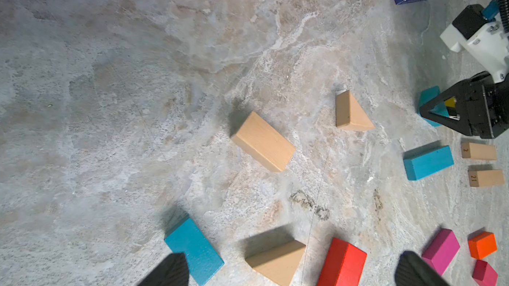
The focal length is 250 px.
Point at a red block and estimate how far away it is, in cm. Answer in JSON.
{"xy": [339, 279], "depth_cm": 25.2}
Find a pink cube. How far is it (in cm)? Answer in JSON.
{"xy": [439, 255], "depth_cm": 33.4}
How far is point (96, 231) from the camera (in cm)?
20.0
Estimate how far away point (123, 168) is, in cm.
21.4
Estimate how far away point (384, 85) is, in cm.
36.1
